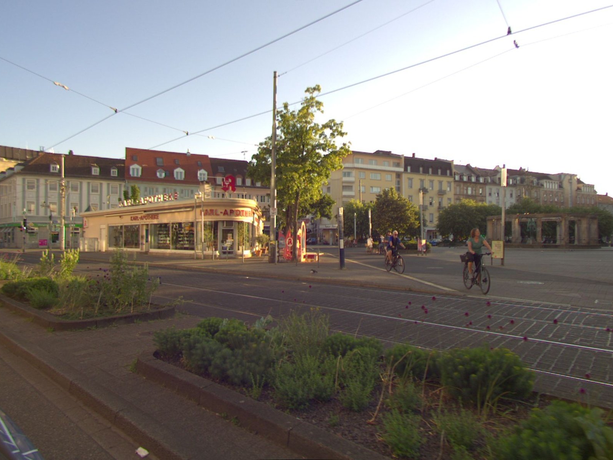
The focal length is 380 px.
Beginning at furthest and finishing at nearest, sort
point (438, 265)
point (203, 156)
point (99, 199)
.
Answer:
point (203, 156)
point (99, 199)
point (438, 265)

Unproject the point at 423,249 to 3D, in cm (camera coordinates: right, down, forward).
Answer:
(928, 149, 3044)

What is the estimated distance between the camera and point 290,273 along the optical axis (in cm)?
1657

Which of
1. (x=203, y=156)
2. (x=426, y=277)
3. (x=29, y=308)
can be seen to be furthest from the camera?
(x=203, y=156)

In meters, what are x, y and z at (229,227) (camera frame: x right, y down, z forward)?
(-5.37, -0.13, 26.63)

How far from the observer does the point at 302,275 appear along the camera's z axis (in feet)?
51.5

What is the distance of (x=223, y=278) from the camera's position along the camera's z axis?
14.7 m

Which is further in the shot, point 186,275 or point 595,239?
point 595,239

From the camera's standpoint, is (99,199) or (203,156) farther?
(203,156)

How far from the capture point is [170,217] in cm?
2907

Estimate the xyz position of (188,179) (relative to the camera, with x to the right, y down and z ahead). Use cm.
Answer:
(-2187, -902, 7031)

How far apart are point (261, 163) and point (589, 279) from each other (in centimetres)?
1719

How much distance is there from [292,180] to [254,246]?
14165mm

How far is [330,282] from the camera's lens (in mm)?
12467

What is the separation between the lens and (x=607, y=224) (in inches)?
2913

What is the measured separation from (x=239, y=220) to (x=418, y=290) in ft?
59.8

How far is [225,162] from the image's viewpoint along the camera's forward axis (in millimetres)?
78665

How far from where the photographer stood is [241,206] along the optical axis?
26.6 meters

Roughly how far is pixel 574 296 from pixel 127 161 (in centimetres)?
7161

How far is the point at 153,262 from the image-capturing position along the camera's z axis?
24.8 meters

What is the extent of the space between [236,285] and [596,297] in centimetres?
1014

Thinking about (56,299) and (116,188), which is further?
(116,188)

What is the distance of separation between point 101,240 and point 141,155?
38.2 meters
